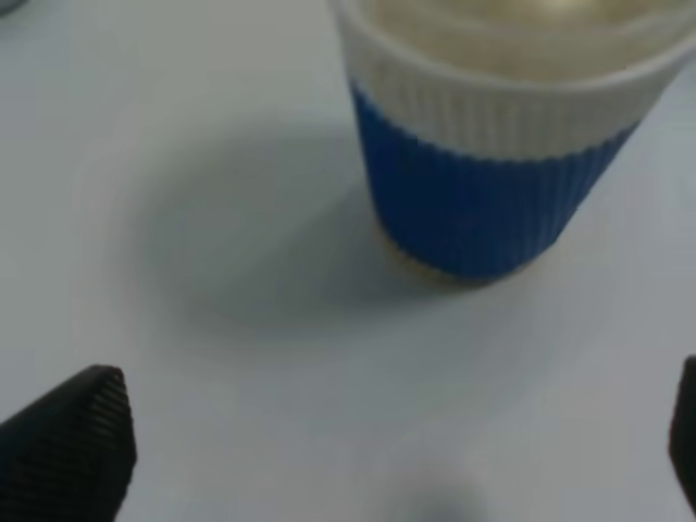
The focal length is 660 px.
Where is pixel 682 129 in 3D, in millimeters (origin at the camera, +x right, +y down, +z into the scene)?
(110, -42, 219)

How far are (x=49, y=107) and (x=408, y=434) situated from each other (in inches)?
6.54

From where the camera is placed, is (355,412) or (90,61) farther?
(90,61)

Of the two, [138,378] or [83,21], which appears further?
[83,21]

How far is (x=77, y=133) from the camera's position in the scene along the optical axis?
0.226m

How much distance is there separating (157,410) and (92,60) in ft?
0.455

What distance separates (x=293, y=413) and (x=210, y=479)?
0.025m

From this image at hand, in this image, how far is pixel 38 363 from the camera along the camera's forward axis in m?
0.182

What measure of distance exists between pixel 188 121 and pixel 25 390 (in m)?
0.101

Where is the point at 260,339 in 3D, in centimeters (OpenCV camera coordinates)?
(-2.4, 2.3, 18.4)

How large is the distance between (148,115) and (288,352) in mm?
103

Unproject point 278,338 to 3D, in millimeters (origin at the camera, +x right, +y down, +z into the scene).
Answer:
(-19, 23, 184)

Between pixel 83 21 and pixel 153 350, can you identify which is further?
pixel 83 21

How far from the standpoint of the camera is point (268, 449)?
168mm

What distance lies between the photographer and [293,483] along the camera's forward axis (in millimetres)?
163

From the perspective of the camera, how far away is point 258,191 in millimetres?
211

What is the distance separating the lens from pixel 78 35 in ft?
0.821

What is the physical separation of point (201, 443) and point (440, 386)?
64 mm

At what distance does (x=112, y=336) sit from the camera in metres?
0.186

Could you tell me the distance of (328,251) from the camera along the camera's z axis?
19.9 cm

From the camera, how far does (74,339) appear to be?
0.609ft
